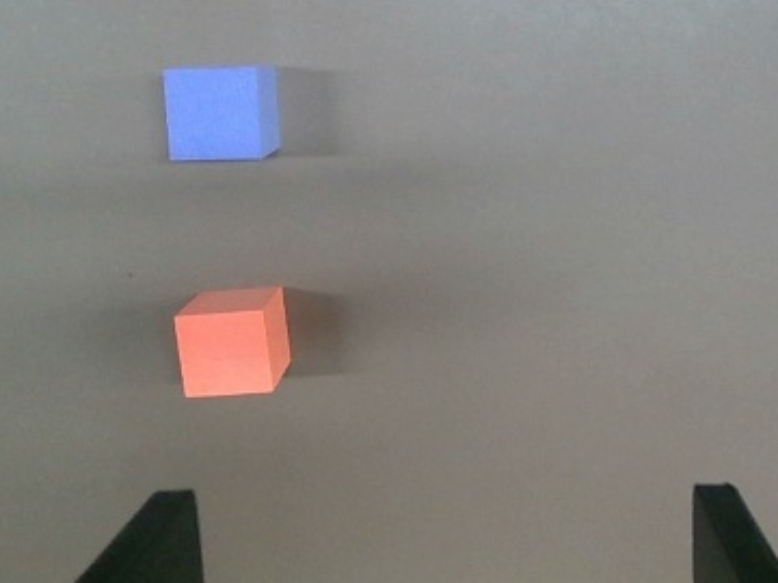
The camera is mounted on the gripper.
Question: If pixels are streamed from the bottom row upward, does the small light sky-blue matte cube @ <221, 109> arrive before the orange block @ <230, 333>?
Answer: no

Question: In a selfie-style mirrored version of this photo, is the orange block @ <230, 333> on the right side?
Answer: yes

Question: Want the small light sky-blue matte cube @ <221, 109> closer to the image centre? Push it from which side, right or left?
Answer: left

